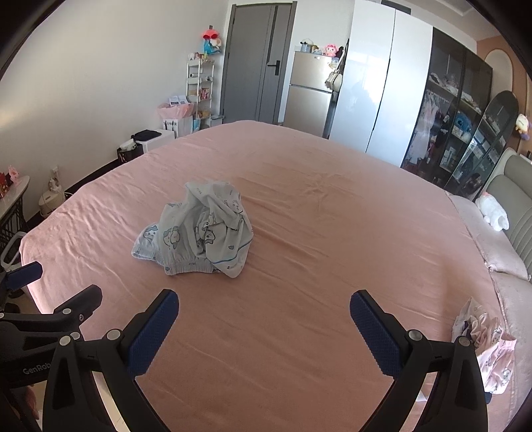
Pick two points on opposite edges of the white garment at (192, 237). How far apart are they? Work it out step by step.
Real size ~ 15.0 cm
Endpoints: (191, 271), (194, 183)
Size in the image = sqrt((194 - 191)**2 + (271 - 183)**2) = 88 px
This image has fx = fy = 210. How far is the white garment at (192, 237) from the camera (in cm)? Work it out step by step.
Distance = focal length * real size / size in the image = 210 * 15.0 / 88 = 35.8 cm
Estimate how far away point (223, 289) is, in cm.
32.2
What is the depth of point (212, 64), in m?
1.842
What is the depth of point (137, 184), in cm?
51.8
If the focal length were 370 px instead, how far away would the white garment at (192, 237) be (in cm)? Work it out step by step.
Distance = focal length * real size / size in the image = 370 * 15.0 / 88 = 63.1 cm
